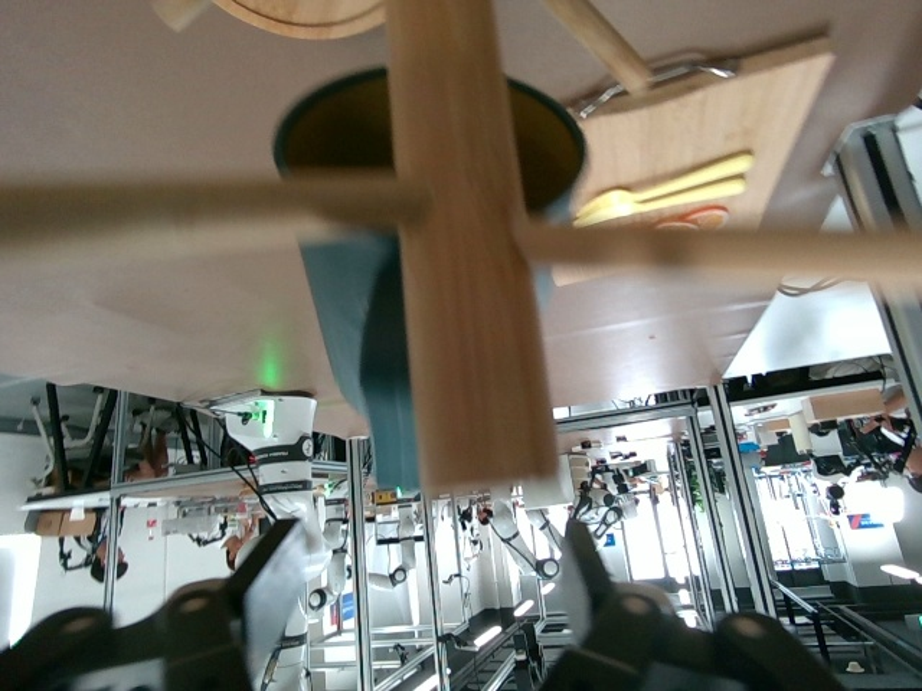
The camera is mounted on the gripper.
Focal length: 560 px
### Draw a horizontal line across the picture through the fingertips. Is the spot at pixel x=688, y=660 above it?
No.

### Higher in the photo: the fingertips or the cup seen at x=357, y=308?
In the photo, the cup seen at x=357, y=308 appears higher than the fingertips.

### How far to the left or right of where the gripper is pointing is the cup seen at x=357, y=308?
Something like 1.4 centimetres to the left.

